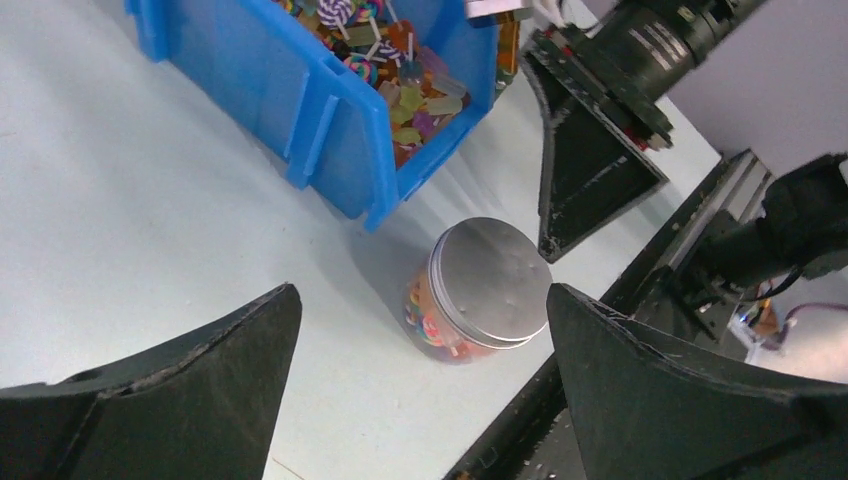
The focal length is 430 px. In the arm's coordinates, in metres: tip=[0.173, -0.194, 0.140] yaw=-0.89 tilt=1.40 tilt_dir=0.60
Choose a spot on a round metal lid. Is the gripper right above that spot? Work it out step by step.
Round metal lid: at (490, 265)
Where the gripper would land: (329, 371)
Gap right in the picture ≈ 0.079 m
Gap up in the picture ≈ 0.058 m
Picture right, in the arm's axes = (cos(yaw), sin(yaw)) = (cos(-0.89), sin(-0.89)) = (0.629, -0.777)
Picture up, in the arm's axes = (-sin(yaw), cos(yaw)) = (0.777, 0.629)
Move = gap right · picture right + gap up · picture up = 0.079 · (0.629, -0.777) + 0.058 · (0.777, 0.629) = (0.095, -0.025) m
Goal = tip + move = (0.173, -0.194) + (0.095, -0.025) = (0.268, -0.219) m
Distance to move = √(0.095² + (-0.025)²) = 0.098 m
Lined up (within 0.02 m)? 0.098 ≥ 0.02, so no
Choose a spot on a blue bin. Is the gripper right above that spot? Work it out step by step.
Blue bin: at (237, 44)
Where the gripper would land: (329, 371)
Gap right in the picture ≈ -0.088 m
Gap up in the picture ≈ 0.164 m
Picture right, in the arm's axes = (cos(yaw), sin(yaw)) = (cos(-0.89), sin(-0.89)) = (0.629, -0.777)
Picture up, in the arm's axes = (-sin(yaw), cos(yaw)) = (0.777, 0.629)
Move = gap right · picture right + gap up · picture up = -0.088 · (0.629, -0.777) + 0.164 · (0.777, 0.629) = (0.072, 0.172) m
Goal = tip + move = (0.173, -0.194) + (0.072, 0.172) = (0.245, -0.022) m
Distance to move = √(0.072² + 0.172²) = 0.186 m
Lined up (within 0.02 m)? 0.186 ≥ 0.02, so no
